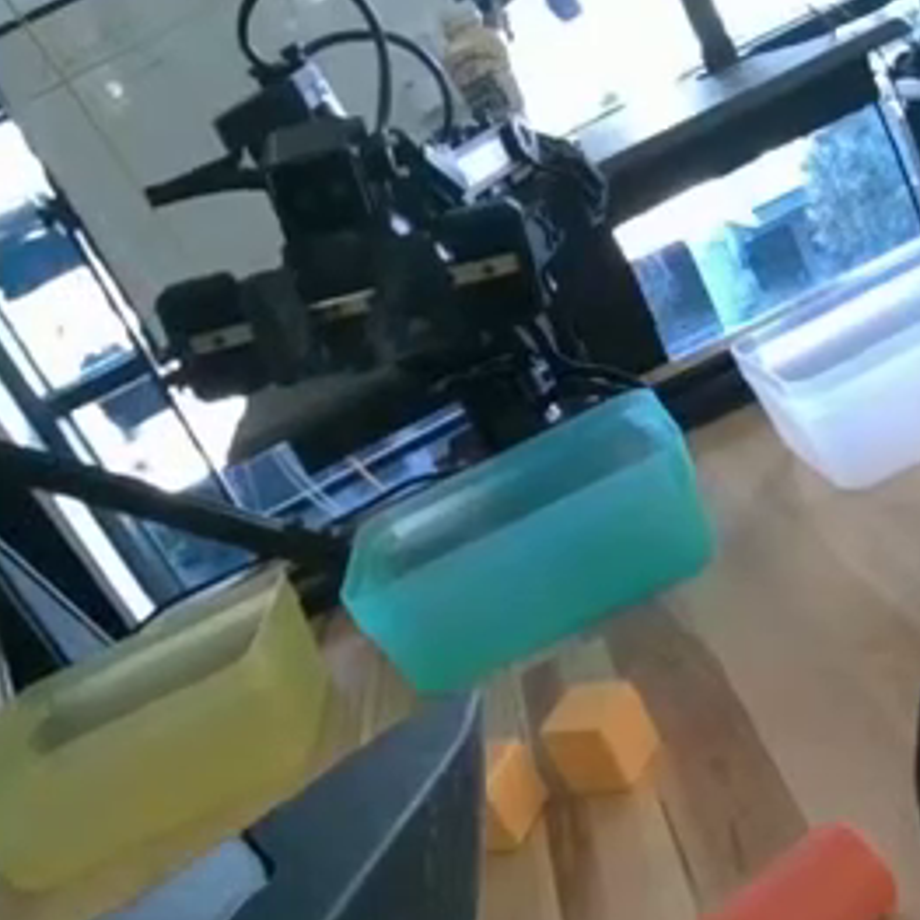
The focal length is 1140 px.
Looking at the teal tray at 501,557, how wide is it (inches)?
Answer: 6.9 in
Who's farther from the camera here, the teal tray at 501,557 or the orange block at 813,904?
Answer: the teal tray
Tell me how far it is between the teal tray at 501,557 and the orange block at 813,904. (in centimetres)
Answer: 28.0 cm
